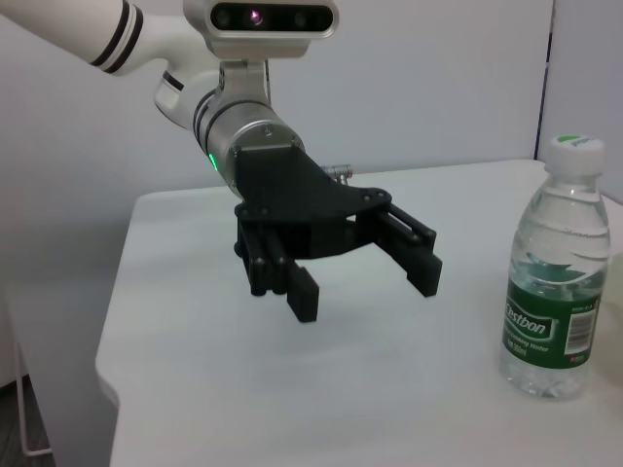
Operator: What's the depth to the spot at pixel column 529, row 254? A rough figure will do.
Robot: 0.39 m
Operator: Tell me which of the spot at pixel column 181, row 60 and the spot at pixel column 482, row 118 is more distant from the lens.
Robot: the spot at pixel column 482, row 118
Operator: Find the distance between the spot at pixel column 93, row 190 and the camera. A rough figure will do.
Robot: 0.82 m
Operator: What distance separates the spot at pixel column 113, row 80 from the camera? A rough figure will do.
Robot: 0.76 m
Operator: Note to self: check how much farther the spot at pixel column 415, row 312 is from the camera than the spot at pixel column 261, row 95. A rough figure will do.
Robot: 0.12 m
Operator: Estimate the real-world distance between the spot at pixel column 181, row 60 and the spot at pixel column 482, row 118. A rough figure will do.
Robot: 0.53 m
